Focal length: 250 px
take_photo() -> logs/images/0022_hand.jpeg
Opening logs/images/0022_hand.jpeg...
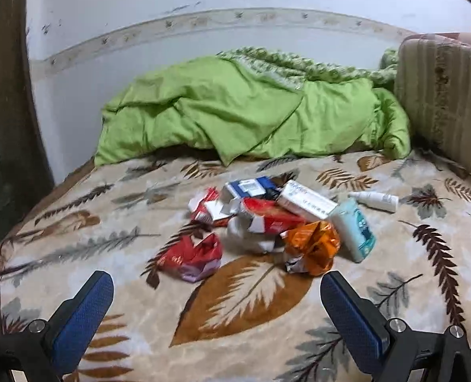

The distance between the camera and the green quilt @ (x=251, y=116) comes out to 659mm.
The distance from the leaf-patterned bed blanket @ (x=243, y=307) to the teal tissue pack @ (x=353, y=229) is 167mm.
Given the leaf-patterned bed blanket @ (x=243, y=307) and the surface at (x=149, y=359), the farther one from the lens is the leaf-patterned bed blanket @ (x=243, y=307).
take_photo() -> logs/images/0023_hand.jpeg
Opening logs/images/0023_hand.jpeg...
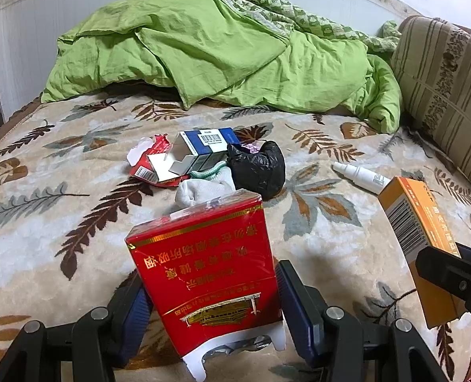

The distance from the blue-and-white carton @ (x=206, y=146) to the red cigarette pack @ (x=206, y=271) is 215mm.
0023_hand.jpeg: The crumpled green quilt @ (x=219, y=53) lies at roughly 501mm from the camera.
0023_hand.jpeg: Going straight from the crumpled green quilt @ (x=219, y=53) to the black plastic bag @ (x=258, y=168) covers 377mm.
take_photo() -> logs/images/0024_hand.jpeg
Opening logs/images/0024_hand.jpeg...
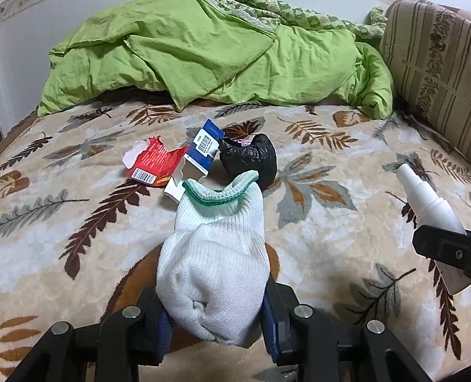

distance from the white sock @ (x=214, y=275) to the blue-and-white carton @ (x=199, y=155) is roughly 217mm
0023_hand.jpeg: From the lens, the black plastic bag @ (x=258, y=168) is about 273mm away.
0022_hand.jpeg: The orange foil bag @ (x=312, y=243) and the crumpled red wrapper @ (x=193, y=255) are 135mm apart.
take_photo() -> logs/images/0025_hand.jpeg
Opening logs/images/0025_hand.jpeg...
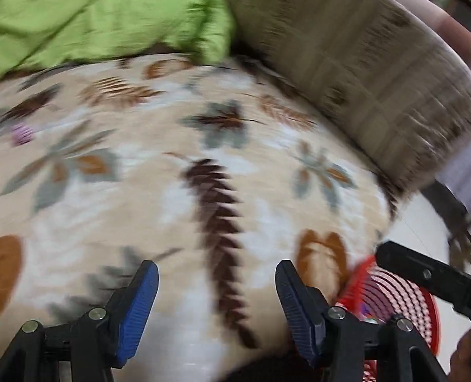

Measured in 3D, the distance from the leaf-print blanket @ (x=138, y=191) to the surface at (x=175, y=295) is 121mm.
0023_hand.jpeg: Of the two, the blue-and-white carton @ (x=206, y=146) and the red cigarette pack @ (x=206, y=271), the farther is the blue-and-white carton.
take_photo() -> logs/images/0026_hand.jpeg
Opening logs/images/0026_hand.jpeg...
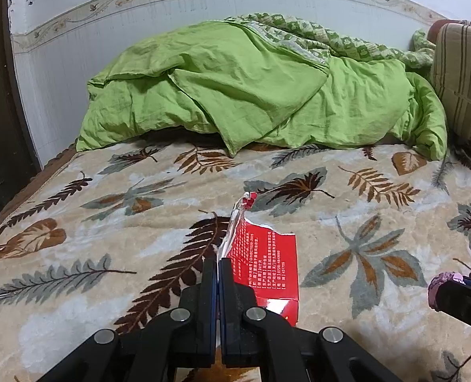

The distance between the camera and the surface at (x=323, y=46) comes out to 611mm.
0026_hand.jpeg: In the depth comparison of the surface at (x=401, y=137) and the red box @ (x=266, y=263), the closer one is the red box @ (x=266, y=263).
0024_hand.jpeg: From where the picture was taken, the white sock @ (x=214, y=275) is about 79mm away.
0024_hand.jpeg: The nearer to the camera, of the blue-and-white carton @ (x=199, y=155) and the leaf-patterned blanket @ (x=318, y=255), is the leaf-patterned blanket.
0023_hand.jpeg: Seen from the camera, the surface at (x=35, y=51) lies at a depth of 609mm.
